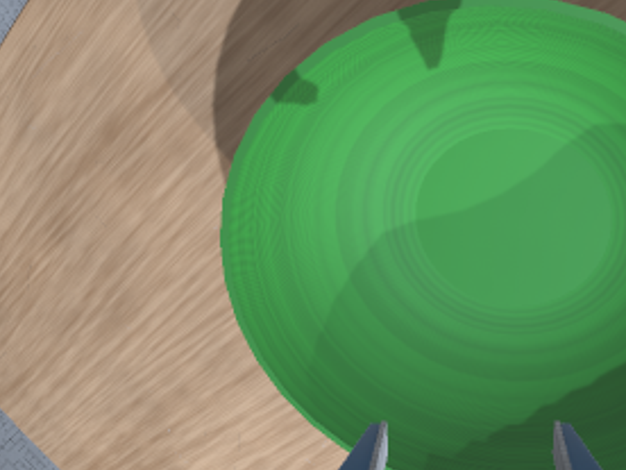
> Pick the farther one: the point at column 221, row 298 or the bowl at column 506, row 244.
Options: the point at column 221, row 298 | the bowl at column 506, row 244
the point at column 221, row 298
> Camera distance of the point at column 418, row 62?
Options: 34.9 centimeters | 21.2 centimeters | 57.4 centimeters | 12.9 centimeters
21.2 centimeters
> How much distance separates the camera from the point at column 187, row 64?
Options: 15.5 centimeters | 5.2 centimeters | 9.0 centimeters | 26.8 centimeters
26.8 centimeters
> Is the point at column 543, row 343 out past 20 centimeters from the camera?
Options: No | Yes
Yes
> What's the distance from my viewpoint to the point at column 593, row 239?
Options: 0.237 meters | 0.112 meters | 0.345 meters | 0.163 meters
0.237 meters
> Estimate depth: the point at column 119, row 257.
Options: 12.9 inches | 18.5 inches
12.9 inches
